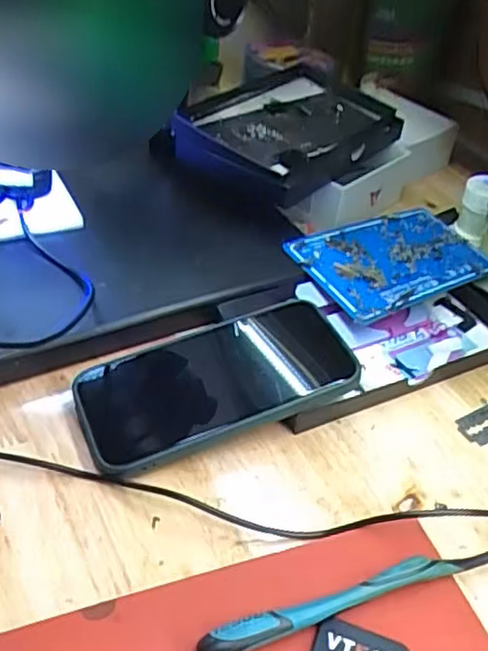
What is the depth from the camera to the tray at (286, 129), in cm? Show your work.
Opposite edges: (199, 173), (386, 104)
Actual size across the line of sight ~ 15.9 cm
Size in pixels = sqrt((386 - 199)**2 + (173 - 104)**2) = 199 px
Focal length ~ 660 px
Distance = focal length * actual size / size in pixels = 660 * 15.9 / 199 = 52.7 cm
